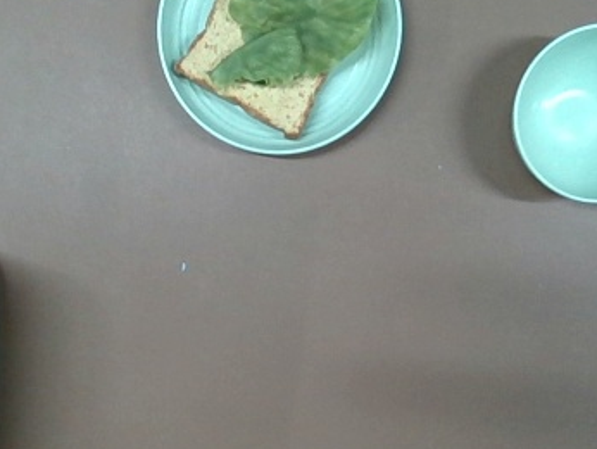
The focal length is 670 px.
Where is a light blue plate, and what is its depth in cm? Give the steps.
Pixel: (359, 80)
Endpoints: (157, 28), (401, 28)
Apparent size = 401 - 157 = 244 px
True size ≈ 20.1 cm
Depth = focal length · true size / apparent size = 670 · 20.1 / 244 = 55.2 cm
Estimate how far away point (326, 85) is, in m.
0.56
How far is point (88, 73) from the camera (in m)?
0.58
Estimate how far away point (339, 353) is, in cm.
59.5
